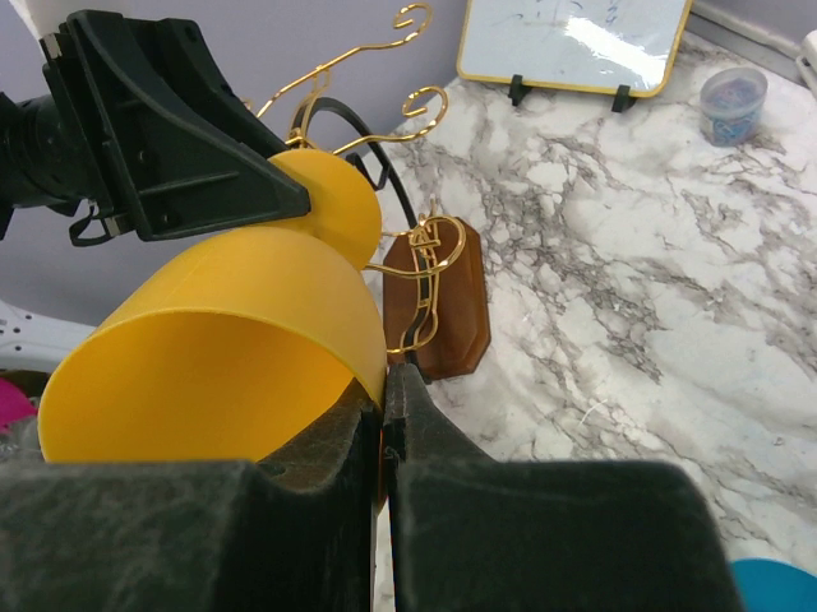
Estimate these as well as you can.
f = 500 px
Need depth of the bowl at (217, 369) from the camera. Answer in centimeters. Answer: That's 16.2 centimeters.
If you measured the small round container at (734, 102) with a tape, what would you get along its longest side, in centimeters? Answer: 8.0 centimeters, roughly.
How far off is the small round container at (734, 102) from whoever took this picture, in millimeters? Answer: Around 512 millimeters.
